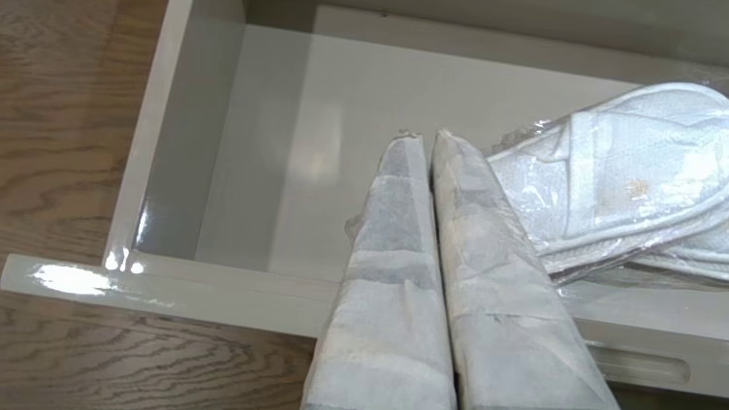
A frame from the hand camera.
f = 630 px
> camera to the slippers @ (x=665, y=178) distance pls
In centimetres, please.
47.5
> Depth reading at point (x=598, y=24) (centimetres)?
54.4
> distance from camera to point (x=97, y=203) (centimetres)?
96.6
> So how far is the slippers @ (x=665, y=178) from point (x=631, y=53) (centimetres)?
16.3
